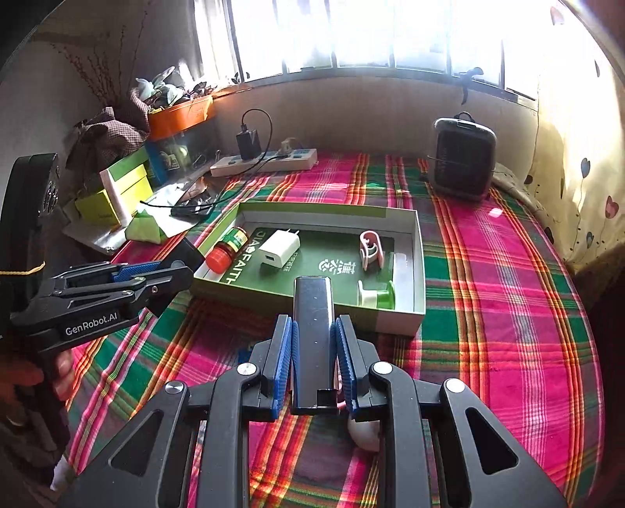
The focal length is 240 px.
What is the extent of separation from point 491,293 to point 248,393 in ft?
0.830

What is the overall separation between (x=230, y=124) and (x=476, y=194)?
675 mm

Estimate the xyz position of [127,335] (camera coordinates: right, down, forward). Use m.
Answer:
(-0.220, 0.087, 0.215)

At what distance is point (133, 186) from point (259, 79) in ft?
1.444

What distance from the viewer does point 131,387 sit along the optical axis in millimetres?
167

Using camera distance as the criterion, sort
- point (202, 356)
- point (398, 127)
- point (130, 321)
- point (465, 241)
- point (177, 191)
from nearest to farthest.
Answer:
point (130, 321)
point (202, 356)
point (465, 241)
point (177, 191)
point (398, 127)

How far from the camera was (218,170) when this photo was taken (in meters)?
0.516

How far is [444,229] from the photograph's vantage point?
0.946 feet

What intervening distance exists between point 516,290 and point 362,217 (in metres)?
0.213

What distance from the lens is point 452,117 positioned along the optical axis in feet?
1.342

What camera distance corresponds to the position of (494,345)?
0.163m

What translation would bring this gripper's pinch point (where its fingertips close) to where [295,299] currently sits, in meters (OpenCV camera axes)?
(-0.010, -0.016, 0.003)

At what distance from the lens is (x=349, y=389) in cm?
7.4

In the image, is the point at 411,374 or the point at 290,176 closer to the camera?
the point at 411,374

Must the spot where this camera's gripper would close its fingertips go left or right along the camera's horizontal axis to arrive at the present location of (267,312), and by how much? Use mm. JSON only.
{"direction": "left", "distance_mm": 42}

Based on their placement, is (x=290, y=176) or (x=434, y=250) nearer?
(x=434, y=250)

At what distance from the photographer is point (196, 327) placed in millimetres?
219

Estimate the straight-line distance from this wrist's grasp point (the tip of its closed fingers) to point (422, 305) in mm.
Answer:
98

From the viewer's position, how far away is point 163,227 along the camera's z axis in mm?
313

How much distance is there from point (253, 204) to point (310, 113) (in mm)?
377

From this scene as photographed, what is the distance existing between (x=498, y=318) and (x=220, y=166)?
59.6 centimetres

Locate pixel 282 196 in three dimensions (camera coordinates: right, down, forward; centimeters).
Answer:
(-4.7, -10.9, 38.9)

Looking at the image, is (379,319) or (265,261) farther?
(265,261)

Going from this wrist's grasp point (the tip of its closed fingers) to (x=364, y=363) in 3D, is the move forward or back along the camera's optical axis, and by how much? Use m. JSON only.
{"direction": "back", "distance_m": 0.048}

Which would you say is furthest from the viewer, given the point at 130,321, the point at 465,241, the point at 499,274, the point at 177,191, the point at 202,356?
the point at 177,191

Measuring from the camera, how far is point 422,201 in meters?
0.345

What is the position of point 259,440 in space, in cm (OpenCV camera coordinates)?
(-3.8, 13.1, 13.8)
